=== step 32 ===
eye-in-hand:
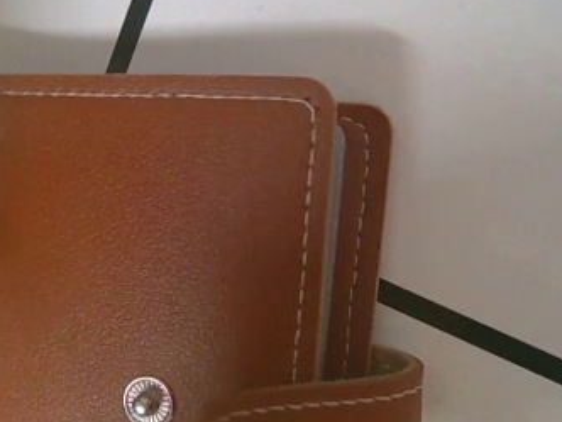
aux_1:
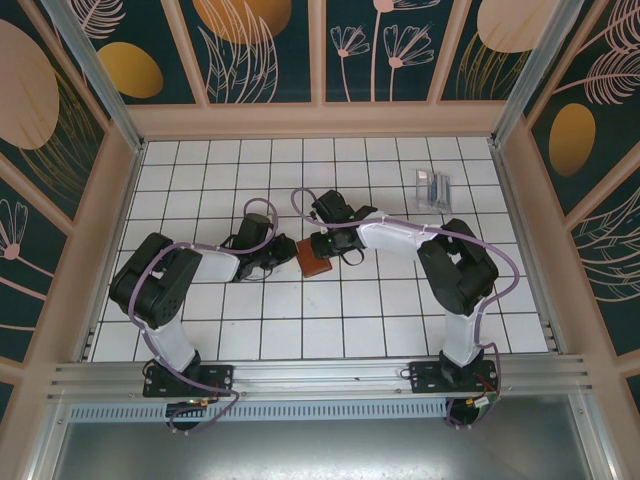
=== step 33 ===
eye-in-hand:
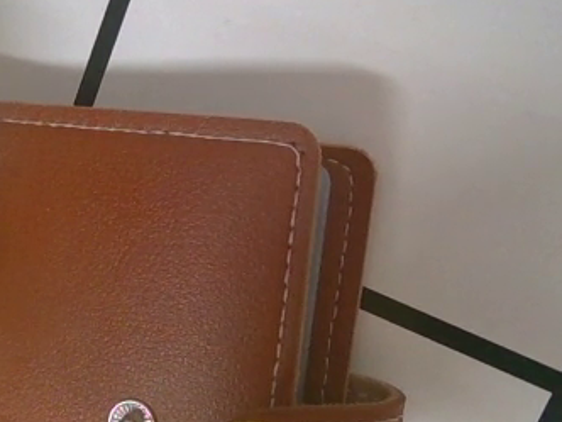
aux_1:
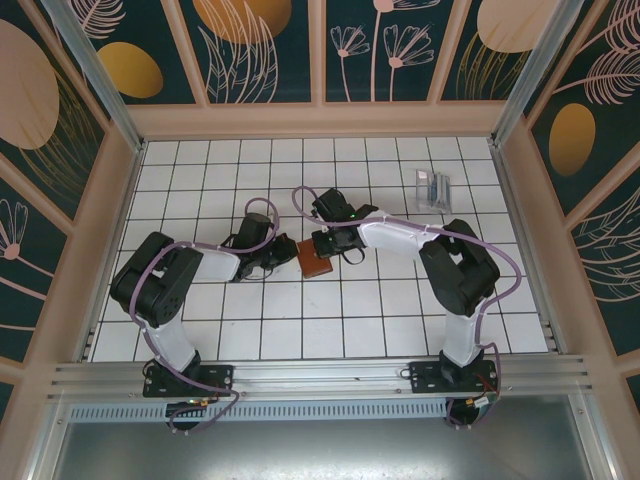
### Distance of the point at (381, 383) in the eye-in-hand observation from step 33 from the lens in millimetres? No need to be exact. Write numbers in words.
one hundred twenty millimetres

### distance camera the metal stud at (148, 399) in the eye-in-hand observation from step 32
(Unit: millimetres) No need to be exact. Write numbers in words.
one hundred five millimetres

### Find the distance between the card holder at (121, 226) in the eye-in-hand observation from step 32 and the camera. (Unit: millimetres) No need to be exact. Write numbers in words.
one hundred four millimetres

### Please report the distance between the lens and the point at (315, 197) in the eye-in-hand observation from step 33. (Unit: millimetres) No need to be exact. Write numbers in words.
one hundred one millimetres

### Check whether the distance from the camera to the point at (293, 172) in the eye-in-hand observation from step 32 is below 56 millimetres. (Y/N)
N

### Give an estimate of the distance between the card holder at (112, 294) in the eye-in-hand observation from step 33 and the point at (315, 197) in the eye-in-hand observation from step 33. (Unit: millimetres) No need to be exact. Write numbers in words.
thirty-six millimetres

